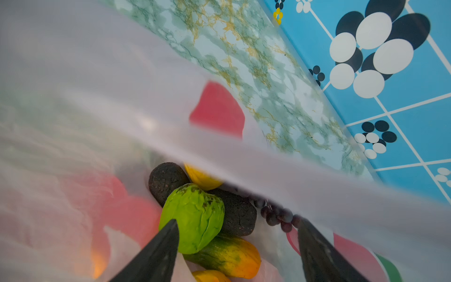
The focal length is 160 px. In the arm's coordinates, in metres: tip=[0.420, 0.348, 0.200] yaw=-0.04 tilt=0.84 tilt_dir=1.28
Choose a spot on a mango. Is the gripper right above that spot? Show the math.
Mango: pixel (227, 256)
Going straight down, the gripper lands at: (212, 213)
Error right in the image ≈ 0.026 m
Error up in the image ≈ -0.050 m
Image right, in the arm's axes = (cos(yaw), sin(yaw)) = (cos(-0.04), sin(-0.04)) = (0.999, -0.040)
Image up, in the arm's axes = (-sin(yaw), cos(yaw)) = (0.040, 0.999)
Move = error right * image right + error up * image up = 0.026 * (0.999, -0.040) + (-0.050) * (0.040, 0.999) = (0.024, -0.051) m
New position = tip + move = (0.420, 0.348) + (0.024, -0.051) = (0.444, 0.297) m
Distance to move = sqrt(0.024^2 + (-0.051)^2) = 0.056 m
Lined up (within 0.02 m)? 0.056 >= 0.02, so no
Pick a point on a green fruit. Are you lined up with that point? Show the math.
Green fruit: pixel (193, 217)
Going straight down, the gripper lands at: (212, 213)
Error right in the image ≈ -0.022 m
Error up in the image ≈ -0.004 m
Image right, in the arm's axes = (cos(yaw), sin(yaw)) = (cos(-0.04), sin(-0.04)) = (0.999, -0.040)
Image up, in the arm's axes = (-sin(yaw), cos(yaw)) = (0.040, 0.999)
Move = error right * image right + error up * image up = -0.022 * (0.999, -0.040) + (-0.004) * (0.040, 0.999) = (-0.022, -0.003) m
New position = tip + move = (0.420, 0.348) + (-0.022, -0.003) = (0.398, 0.345) m
Distance to move = sqrt((-0.022)^2 + (-0.003)^2) = 0.022 m
Lined up (within 0.02 m)? 0.022 >= 0.02, so no
